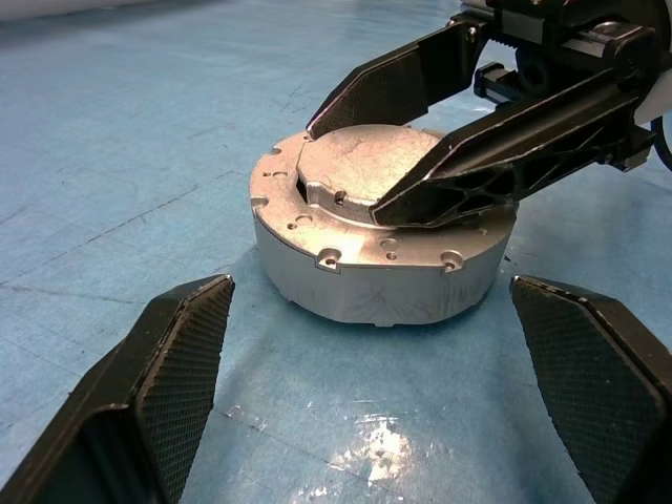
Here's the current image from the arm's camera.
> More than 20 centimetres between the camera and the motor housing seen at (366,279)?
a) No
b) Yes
a
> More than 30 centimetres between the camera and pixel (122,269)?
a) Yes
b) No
b
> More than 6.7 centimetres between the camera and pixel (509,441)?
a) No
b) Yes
b
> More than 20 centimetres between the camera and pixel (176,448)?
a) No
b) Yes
a
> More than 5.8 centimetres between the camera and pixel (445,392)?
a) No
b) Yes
b
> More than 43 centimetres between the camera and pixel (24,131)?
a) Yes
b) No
b
